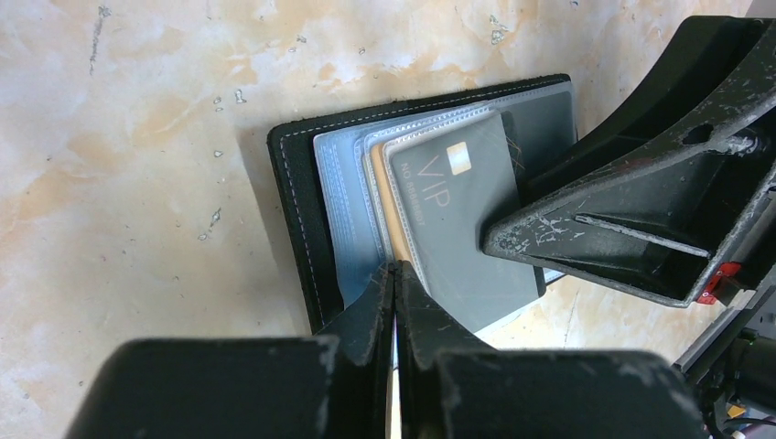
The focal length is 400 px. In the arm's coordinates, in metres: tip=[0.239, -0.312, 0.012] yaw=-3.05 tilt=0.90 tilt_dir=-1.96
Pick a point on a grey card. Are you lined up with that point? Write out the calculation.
Grey card: at (454, 176)
Going straight down, the gripper lands at: (382, 265)
Gap right in the image ≈ 0.020 m
Gap up in the image ≈ 0.036 m
Image right, in the arm's axes = (cos(yaw), sin(yaw)) = (cos(-3.05), sin(-3.05)) = (-0.996, -0.091)
Image up, in the arm's axes = (-sin(yaw), cos(yaw)) = (0.091, -0.996)
Move = gap right × image right + gap up × image up = 0.020 × (-0.996, -0.091) + 0.036 × (0.091, -0.996) = (-0.017, -0.038) m
Goal = tip + move = (0.239, -0.312) + (-0.017, -0.038) = (0.222, -0.350) m
Distance to move = √((-0.017)² + (-0.038)²) = 0.042 m
Lined up (within 0.02 m)? 0.042 ≥ 0.02, so no
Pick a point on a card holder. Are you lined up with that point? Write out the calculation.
Card holder: at (289, 137)
Going straight down, the gripper lands at: (382, 265)
Gap right in the image ≈ -0.039 m
Gap up in the image ≈ 0.048 m
Image right, in the arm's axes = (cos(yaw), sin(yaw)) = (cos(-3.05), sin(-3.05)) = (-0.996, -0.091)
Image up, in the arm's axes = (-sin(yaw), cos(yaw)) = (0.091, -0.996)
Move = gap right × image right + gap up × image up = -0.039 × (-0.996, -0.091) + 0.048 × (0.091, -0.996) = (0.043, -0.044) m
Goal = tip + move = (0.239, -0.312) + (0.043, -0.044) = (0.282, -0.356) m
Distance to move = √(0.043² + (-0.044)²) = 0.062 m
Lined up (within 0.02 m)? 0.062 ≥ 0.02, so no
